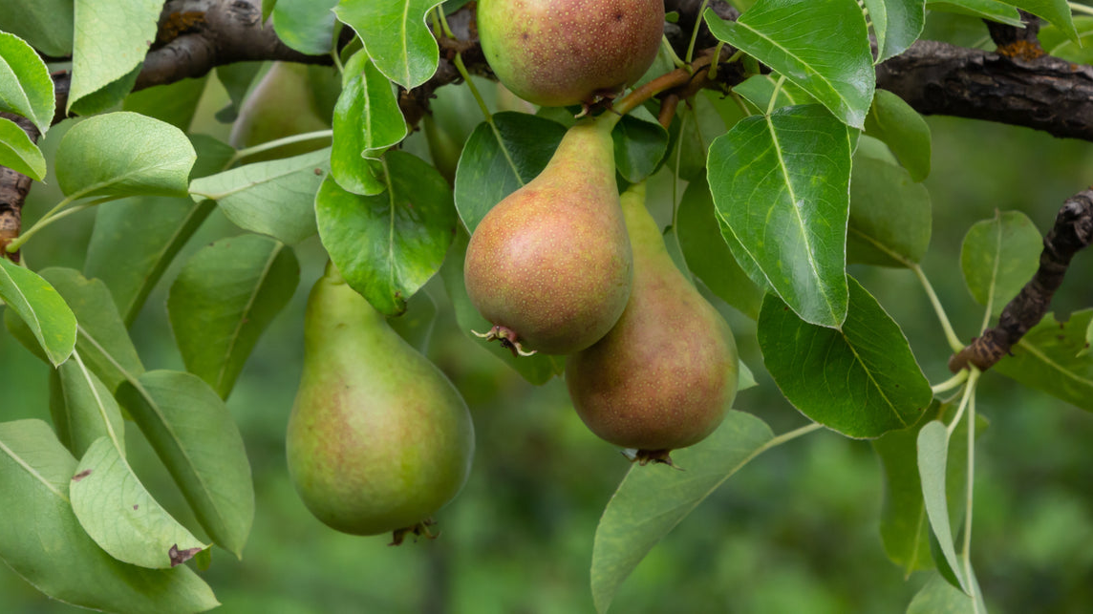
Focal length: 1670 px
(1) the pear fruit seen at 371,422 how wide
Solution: 0.057 meters
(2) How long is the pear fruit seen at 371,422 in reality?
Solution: 0.088 meters
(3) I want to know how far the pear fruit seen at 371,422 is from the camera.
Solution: 0.528 meters
